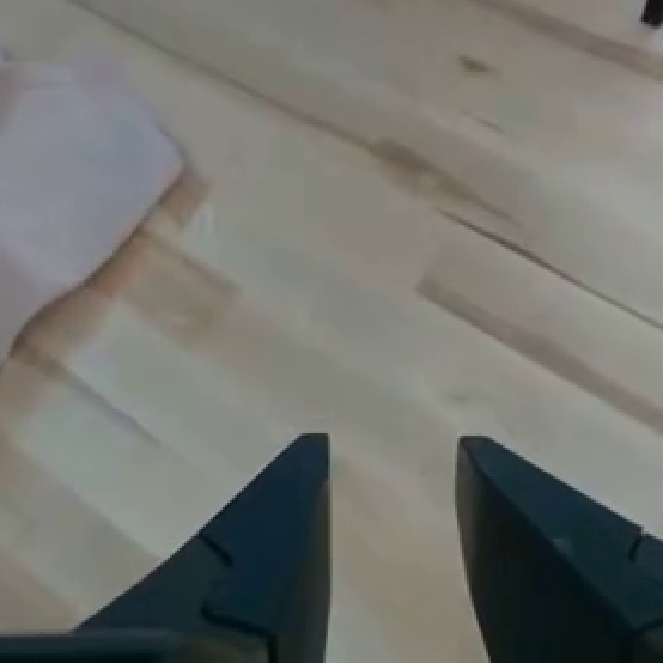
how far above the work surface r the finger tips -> 26.0 cm
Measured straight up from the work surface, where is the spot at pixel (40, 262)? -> 2.7 cm
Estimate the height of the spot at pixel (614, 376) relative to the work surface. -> 0.0 cm
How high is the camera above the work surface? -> 37.0 cm
